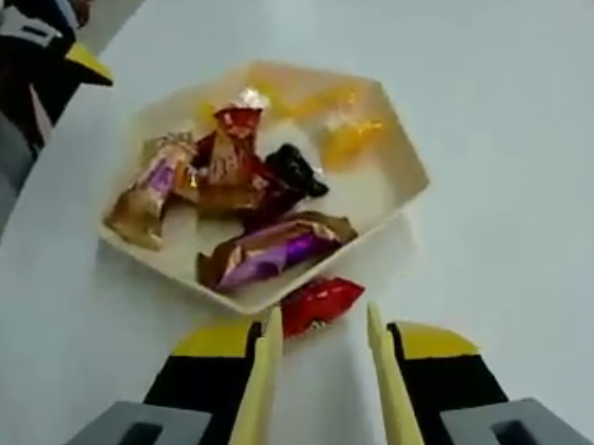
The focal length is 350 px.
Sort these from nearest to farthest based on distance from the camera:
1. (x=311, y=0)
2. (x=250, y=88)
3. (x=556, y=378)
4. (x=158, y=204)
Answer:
(x=556, y=378) → (x=158, y=204) → (x=250, y=88) → (x=311, y=0)

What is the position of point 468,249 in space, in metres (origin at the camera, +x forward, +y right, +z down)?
(0.191, 0.100, 0.018)

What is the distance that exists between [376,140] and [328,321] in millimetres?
124

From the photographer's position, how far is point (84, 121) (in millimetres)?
319

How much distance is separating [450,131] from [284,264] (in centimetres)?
17.6

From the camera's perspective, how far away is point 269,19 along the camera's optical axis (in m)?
0.442

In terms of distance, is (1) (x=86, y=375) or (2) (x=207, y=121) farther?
(2) (x=207, y=121)

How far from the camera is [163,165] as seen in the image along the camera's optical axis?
21.9cm

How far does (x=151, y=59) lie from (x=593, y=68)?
0.599m

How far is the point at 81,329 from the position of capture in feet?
0.588

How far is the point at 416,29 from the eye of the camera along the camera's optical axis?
393 mm

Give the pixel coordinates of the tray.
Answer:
(388,225)

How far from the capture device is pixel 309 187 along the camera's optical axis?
21.3 cm

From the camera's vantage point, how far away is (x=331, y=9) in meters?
0.453

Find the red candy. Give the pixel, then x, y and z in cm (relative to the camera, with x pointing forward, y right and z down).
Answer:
[321,301], at (16.3, 1.1, 3.7)

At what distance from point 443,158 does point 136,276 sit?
0.732ft

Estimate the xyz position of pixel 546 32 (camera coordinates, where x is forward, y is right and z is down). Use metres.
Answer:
(0.391, 0.387, -0.283)

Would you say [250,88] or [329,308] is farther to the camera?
[250,88]

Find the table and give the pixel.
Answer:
(552, 145)

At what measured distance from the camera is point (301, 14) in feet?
1.461
